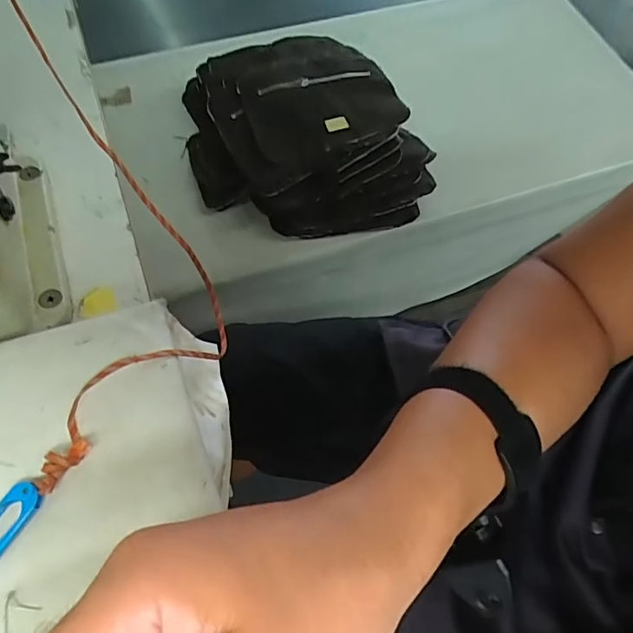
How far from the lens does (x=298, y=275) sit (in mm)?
667

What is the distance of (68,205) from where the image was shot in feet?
1.307

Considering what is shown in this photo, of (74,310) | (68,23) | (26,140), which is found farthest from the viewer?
(68,23)

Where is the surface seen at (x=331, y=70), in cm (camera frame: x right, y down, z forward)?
(1.8, -29.7, 60.6)

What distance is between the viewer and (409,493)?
17.6 cm

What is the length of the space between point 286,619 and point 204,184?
57.2 centimetres

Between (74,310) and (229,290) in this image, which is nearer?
(74,310)

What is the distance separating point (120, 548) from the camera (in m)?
0.149

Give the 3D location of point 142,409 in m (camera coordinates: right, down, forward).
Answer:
(-0.104, 0.056, 0.301)

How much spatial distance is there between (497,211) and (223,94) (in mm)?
404

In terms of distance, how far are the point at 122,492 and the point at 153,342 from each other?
0.093m

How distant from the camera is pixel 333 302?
0.777 metres

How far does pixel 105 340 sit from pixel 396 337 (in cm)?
25.0

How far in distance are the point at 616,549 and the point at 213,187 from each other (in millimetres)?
540

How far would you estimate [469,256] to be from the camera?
81.3 cm

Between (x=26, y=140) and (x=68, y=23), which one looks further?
(x=68, y=23)

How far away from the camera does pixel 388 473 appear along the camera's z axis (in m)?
0.184

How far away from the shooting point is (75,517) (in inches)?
10.72

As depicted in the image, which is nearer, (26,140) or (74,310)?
(74,310)

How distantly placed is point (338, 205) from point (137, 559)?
535 mm

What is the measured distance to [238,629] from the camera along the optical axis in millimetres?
134

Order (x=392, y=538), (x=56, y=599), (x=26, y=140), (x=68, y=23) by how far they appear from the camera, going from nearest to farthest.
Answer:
1. (x=392, y=538)
2. (x=56, y=599)
3. (x=26, y=140)
4. (x=68, y=23)

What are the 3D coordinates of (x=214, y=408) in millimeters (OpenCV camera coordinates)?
(-73, 66, 359)
